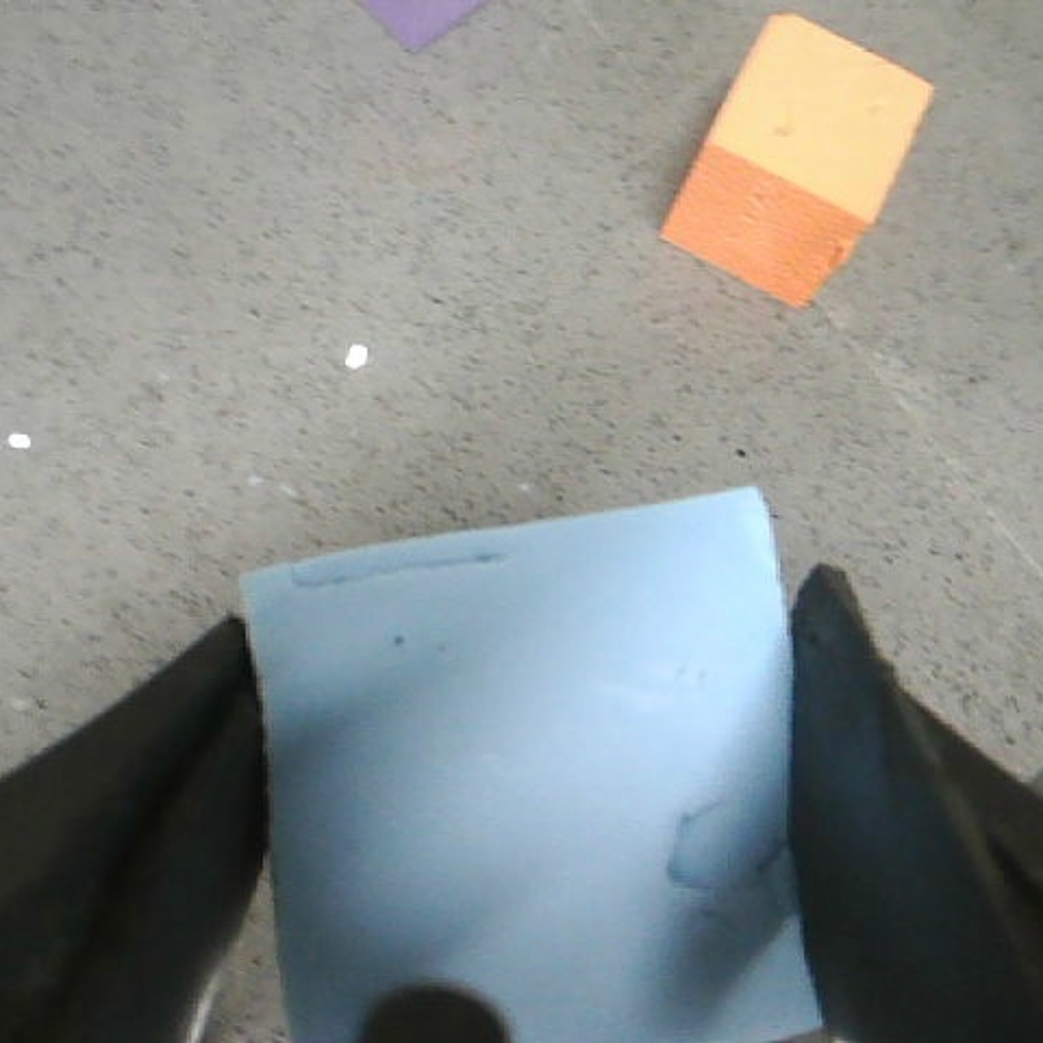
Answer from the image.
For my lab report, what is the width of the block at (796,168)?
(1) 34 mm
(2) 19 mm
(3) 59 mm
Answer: (3)
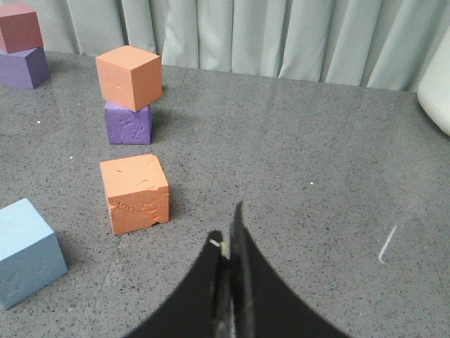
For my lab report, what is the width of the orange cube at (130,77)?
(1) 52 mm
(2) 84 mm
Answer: (2)
